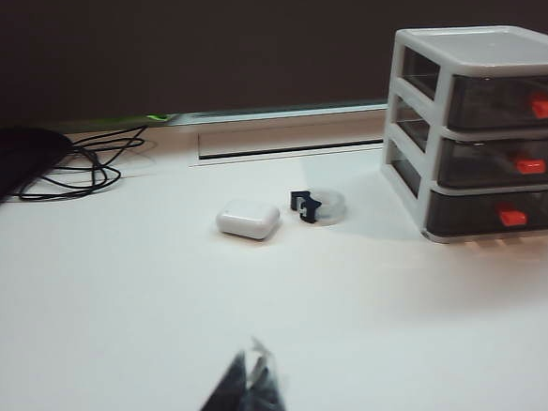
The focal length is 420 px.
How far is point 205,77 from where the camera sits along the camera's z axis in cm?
64.0

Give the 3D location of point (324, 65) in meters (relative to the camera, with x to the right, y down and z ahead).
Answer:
(0.077, -0.216, 0.653)

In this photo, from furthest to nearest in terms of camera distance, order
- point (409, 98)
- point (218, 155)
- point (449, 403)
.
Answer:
point (218, 155), point (409, 98), point (449, 403)

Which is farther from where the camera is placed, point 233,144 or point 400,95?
point 233,144

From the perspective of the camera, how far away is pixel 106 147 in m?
0.600

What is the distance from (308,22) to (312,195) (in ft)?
1.019

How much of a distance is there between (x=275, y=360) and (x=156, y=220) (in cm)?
21.1

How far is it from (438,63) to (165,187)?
0.315 metres

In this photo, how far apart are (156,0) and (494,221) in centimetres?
50.0

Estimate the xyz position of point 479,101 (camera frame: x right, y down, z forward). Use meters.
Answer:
(0.158, -0.080, 0.321)

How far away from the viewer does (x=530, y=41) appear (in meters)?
0.378

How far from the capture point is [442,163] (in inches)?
13.85

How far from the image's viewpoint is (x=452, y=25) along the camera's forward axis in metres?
0.644

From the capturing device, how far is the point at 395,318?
30.9 centimetres

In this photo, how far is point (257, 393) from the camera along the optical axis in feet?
0.272

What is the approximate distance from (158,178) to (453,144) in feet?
1.095

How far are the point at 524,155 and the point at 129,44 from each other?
1.688ft

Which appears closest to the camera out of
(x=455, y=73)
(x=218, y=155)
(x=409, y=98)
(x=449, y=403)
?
(x=449, y=403)

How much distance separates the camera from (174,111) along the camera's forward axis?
661 millimetres

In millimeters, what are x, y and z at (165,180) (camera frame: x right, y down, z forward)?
(-128, -29, 510)

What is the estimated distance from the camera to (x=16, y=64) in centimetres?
59.6

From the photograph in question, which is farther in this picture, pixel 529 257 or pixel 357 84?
pixel 357 84

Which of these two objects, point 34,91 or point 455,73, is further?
point 34,91
